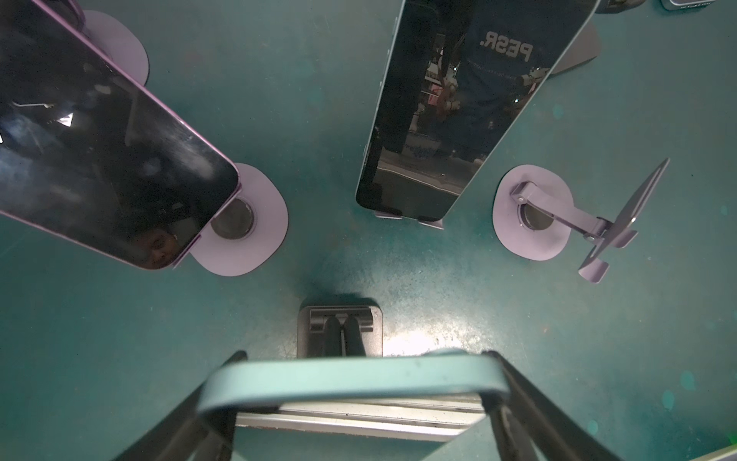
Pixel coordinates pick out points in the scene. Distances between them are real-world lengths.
pixel 76,173–pixel 295,368 distance ... 132 mm
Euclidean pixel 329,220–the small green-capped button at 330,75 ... no small green-capped button in view
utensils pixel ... utensils not found
purple-edged dark-screened phone pixel ... 100,139
3D distance between pixel 135,337 and pixel 417,66 ... 268 mm
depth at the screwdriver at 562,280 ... not visible
